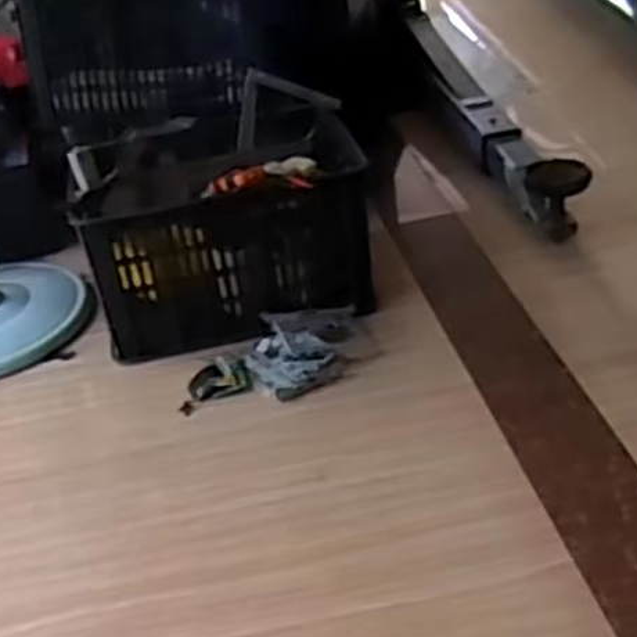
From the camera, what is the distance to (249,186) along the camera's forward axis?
156.9cm

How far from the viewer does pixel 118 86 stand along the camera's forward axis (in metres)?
2.044

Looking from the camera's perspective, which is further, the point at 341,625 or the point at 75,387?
the point at 75,387

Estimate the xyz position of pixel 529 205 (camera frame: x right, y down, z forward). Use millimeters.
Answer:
(424, -226, 1900)

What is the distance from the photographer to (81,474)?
4.626ft

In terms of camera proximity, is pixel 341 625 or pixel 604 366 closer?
pixel 341 625

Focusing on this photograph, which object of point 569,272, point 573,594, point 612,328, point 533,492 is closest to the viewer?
point 573,594

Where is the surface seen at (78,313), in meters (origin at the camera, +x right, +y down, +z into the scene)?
(-0.473, -0.009, 1.844)

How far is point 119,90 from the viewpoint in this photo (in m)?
2.048

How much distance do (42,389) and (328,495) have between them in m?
0.584

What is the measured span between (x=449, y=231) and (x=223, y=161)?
1.739 ft

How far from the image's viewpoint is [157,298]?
1.649 m

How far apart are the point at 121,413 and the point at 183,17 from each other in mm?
902

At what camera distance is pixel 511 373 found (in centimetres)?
153.4

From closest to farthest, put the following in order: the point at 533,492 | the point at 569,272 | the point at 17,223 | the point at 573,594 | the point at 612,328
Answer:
the point at 573,594
the point at 533,492
the point at 612,328
the point at 569,272
the point at 17,223

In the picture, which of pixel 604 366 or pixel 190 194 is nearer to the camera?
pixel 604 366

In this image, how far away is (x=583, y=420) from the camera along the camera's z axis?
140.6cm

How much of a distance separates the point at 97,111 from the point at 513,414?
116.2 cm

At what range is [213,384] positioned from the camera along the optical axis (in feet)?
5.146

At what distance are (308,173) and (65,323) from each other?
1.878 ft

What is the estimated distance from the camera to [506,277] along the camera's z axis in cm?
178.6

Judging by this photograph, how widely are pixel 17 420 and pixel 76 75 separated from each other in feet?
2.725

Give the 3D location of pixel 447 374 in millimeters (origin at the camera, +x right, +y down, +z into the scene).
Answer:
(212, 92, 1541)
